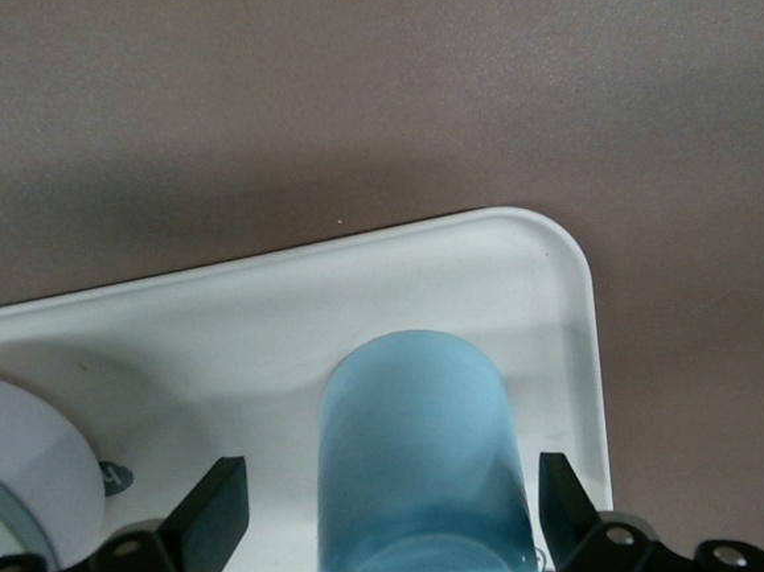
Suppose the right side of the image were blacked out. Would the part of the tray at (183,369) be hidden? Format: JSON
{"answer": "no"}
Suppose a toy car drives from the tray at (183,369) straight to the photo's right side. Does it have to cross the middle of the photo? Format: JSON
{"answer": "yes"}
